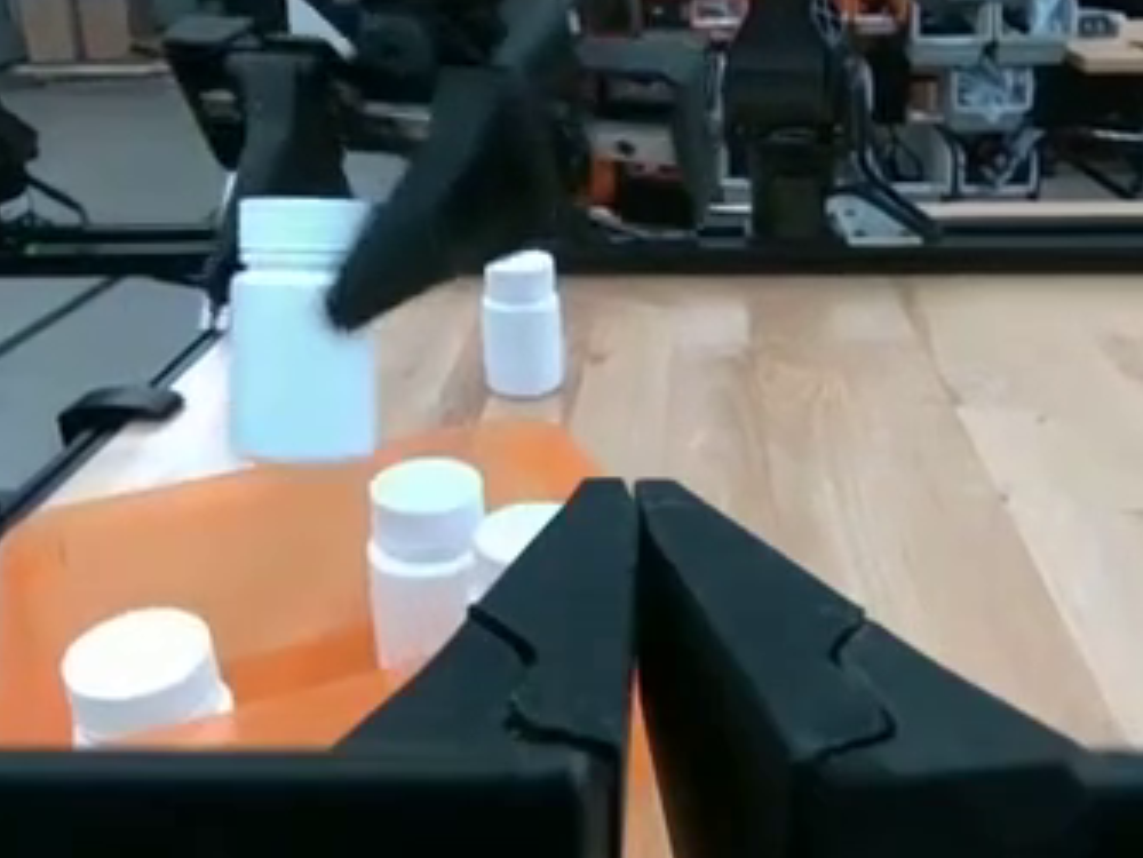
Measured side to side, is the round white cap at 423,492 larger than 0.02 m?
yes
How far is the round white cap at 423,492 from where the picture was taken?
Approximately 35.0 cm.
